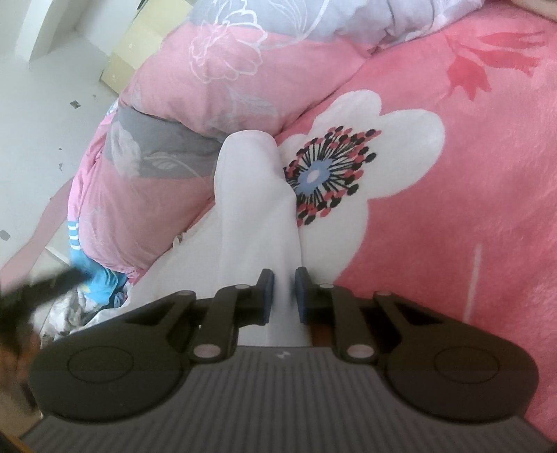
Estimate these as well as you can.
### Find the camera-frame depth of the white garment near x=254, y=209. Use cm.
Approximately 18.0 centimetres.

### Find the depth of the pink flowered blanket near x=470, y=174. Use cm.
Approximately 11.1 centimetres.

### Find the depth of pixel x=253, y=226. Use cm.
Approximately 17.4 centimetres.

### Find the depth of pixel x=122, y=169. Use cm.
Approximately 39.0 centimetres.

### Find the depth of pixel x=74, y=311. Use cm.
Approximately 71.1 centimetres.

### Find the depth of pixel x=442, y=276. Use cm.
Approximately 9.4 centimetres.

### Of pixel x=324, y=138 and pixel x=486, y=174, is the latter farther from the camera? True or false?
false

